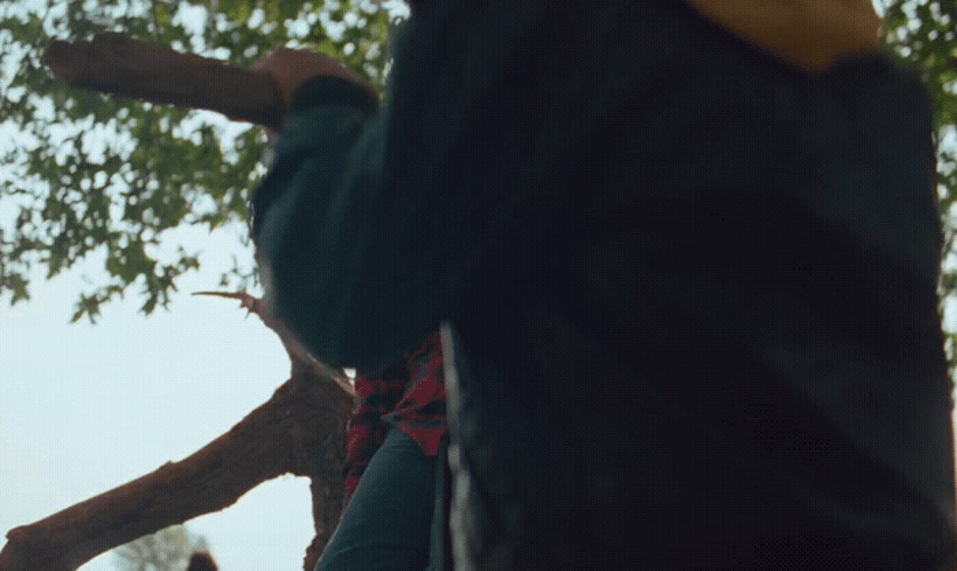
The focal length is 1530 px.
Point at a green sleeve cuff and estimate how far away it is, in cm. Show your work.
Position in the image: (332, 94)
Opposite edges: (295, 93), (378, 99)
Apparent span = sqrt((378 - 295)**2 + (99 - 93)**2) = 83 px
Real span ~ 8.0 cm
Depth = focal length * real span / apparent span = 1530 * 8.0 / 83 = 147.5 cm
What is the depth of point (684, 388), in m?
1.255
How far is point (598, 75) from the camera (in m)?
1.298
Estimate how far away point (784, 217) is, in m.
1.259
